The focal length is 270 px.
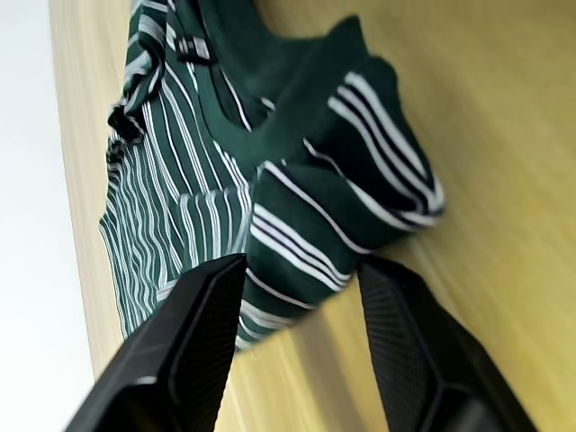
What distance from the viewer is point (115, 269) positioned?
35.4 cm

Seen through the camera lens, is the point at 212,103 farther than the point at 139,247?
No

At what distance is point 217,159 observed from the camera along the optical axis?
0.500 ft

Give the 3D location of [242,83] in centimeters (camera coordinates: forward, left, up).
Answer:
(12.6, 2.3, 7.0)

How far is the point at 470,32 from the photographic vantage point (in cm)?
7.4

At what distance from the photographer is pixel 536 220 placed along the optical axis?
0.219 feet

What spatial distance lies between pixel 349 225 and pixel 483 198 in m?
0.04

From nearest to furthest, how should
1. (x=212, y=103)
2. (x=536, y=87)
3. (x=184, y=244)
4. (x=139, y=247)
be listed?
(x=536, y=87) → (x=212, y=103) → (x=184, y=244) → (x=139, y=247)

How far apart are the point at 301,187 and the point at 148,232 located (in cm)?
21.5

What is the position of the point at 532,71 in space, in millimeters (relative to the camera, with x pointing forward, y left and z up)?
(66, -59, 40)

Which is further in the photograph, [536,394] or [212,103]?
[212,103]

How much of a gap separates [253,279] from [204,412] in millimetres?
54

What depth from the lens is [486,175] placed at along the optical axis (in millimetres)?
74

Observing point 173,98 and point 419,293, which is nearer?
point 419,293

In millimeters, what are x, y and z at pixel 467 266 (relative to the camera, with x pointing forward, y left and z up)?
(78, -50, -9)

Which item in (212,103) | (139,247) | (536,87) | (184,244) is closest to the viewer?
(536,87)

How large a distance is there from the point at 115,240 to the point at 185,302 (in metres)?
0.34

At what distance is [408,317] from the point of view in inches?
2.44

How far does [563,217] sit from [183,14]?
0.652ft

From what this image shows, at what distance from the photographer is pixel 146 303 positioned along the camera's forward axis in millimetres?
270

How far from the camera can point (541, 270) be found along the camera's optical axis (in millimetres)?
67

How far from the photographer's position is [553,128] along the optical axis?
6.4cm
